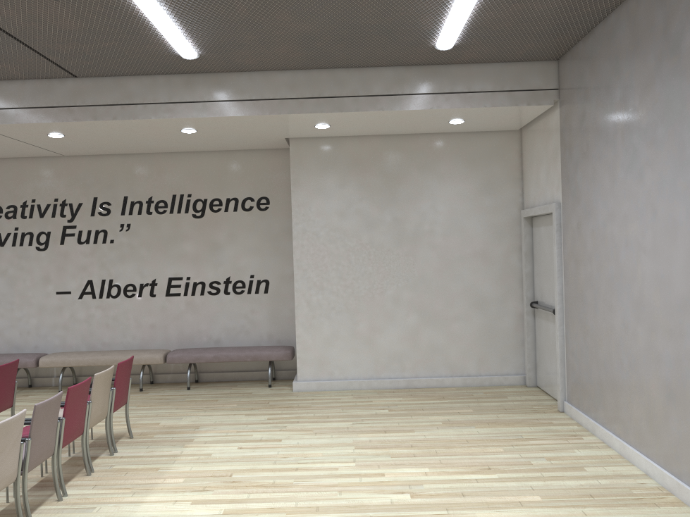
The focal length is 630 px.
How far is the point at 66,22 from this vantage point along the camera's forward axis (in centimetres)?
543

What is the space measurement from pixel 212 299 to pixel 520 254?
4578 millimetres

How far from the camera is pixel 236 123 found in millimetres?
7505

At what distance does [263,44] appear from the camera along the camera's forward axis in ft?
20.3

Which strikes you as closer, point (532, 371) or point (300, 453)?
point (300, 453)

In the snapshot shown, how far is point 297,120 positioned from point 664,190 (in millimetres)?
4136

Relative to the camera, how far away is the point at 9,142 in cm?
823

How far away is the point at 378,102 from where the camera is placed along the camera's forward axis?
709cm

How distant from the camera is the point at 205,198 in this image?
9.50 metres

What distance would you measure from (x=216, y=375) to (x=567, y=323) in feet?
17.0

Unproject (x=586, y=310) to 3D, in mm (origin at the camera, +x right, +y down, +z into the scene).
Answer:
(2490, 535, 6482)

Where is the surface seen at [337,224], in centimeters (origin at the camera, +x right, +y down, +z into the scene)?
(-11, -47, 864)

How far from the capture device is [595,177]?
20.1 ft

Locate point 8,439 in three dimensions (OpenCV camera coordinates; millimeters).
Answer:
(-2266, 1223, 4190)

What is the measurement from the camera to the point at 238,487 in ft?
16.9

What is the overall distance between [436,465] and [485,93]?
4.09 meters

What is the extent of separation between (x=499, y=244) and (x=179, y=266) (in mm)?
4748

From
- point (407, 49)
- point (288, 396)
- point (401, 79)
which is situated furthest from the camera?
point (288, 396)

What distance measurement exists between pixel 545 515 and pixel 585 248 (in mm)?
2962

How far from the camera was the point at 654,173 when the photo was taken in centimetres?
496

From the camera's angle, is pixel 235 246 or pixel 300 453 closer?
pixel 300 453

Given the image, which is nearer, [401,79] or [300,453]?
[300,453]

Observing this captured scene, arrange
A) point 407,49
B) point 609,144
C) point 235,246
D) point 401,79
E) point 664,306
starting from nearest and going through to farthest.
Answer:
point 664,306, point 609,144, point 407,49, point 401,79, point 235,246
